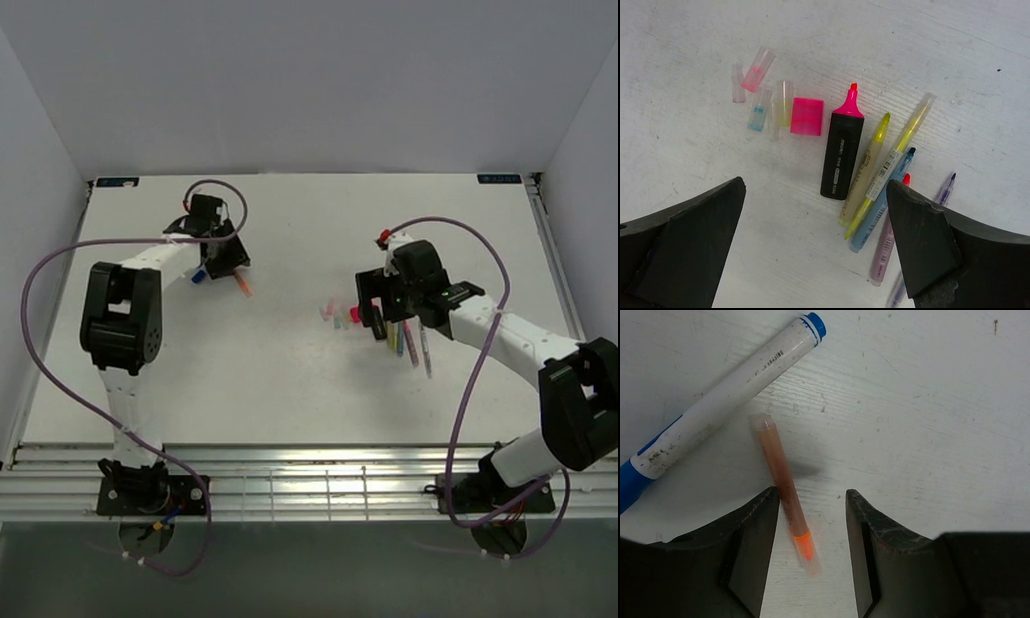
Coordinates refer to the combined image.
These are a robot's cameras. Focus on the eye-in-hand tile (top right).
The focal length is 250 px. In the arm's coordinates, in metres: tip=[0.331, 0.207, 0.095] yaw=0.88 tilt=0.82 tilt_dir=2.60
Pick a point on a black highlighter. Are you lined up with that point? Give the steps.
Black highlighter: at (841, 157)
Spot straight below the gripper: (829, 170)
Gap right in the image ≈ 0.010 m
Gap up in the image ≈ 0.013 m
Image right, in the arm's axes = (cos(yaw), sin(yaw)) = (cos(0.88), sin(0.88)) = (0.637, 0.771)
Image up, in the arm's axes = (-sin(yaw), cos(yaw)) = (-0.771, 0.637)
Move = gap right · image right + gap up · image up = 0.010 · (0.637, 0.771) + 0.013 · (-0.771, 0.637) = (-0.004, 0.016) m
Goal = tip + move = (0.331, 0.207) + (-0.004, 0.016) = (0.327, 0.223) m
Length of the move = √((-0.004)² + 0.016²) = 0.016 m
Lined up (within 0.02 m)? 0.016 < 0.02, so yes
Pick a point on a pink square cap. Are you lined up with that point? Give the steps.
Pink square cap: at (806, 115)
Spot straight below the gripper: (829, 170)
Gap right in the image ≈ -0.019 m
Gap up in the image ≈ 0.047 m
Image right, in the arm's axes = (cos(yaw), sin(yaw)) = (cos(0.88), sin(0.88)) = (0.637, 0.771)
Image up, in the arm's axes = (-sin(yaw), cos(yaw)) = (-0.771, 0.637)
Move = gap right · image right + gap up · image up = -0.019 · (0.637, 0.771) + 0.047 · (-0.771, 0.637) = (-0.048, 0.015) m
Goal = tip + move = (0.331, 0.207) + (-0.048, 0.015) = (0.283, 0.222) m
Length of the move = √((-0.048)² + 0.015²) = 0.050 m
Lined up (within 0.02 m)? 0.050 ≥ 0.02, so no
